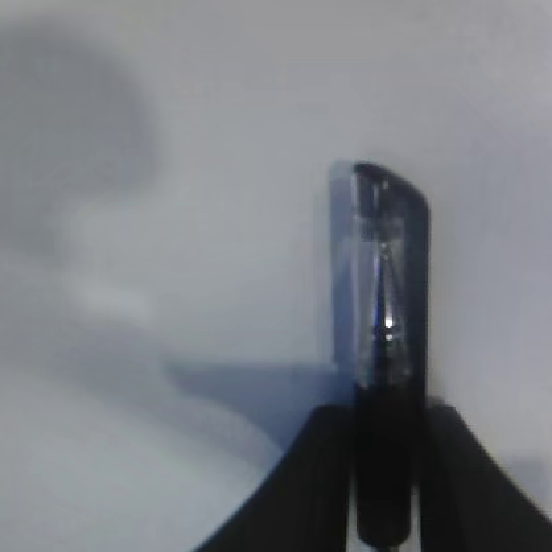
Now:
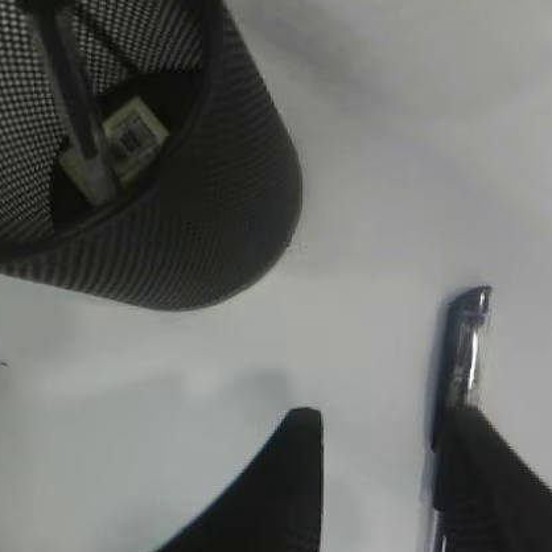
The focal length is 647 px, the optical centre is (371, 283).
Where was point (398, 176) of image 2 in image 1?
out of view
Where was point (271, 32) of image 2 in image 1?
out of view
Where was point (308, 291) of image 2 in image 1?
out of view
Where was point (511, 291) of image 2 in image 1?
out of view
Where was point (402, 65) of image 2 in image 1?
out of view
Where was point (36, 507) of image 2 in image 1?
out of view
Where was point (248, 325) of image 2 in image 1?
out of view
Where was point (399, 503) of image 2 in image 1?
out of view
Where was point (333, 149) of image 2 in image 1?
out of view
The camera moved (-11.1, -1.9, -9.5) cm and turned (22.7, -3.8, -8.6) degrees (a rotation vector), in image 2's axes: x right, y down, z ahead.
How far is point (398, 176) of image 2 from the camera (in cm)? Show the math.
Match in image 1: out of view, so can't triangulate
Depth: about 20.9 cm
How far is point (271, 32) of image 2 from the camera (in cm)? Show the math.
Match in image 1: out of view, so can't triangulate
Depth: about 21.7 cm
